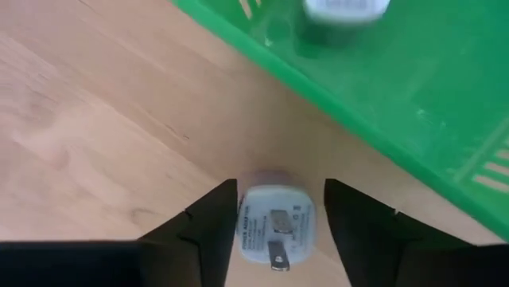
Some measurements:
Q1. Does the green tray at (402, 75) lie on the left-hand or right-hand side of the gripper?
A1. Right!

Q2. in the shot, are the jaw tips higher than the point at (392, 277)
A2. Yes.

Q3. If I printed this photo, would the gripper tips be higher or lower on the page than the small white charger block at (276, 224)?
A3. In the photo, the gripper tips appear higher than the small white charger block at (276, 224).

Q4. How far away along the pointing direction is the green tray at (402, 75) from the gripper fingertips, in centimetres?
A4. Something like 2.8 centimetres.

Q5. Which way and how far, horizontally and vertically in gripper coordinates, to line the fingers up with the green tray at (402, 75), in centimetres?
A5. To line the gripper up with the green tray at (402, 75) in its own frame, it should move 5.8 centimetres right and 4.4 centimetres up.

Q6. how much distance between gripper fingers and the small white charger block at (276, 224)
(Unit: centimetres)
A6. The small white charger block at (276, 224) is 1.5 centimetres away.

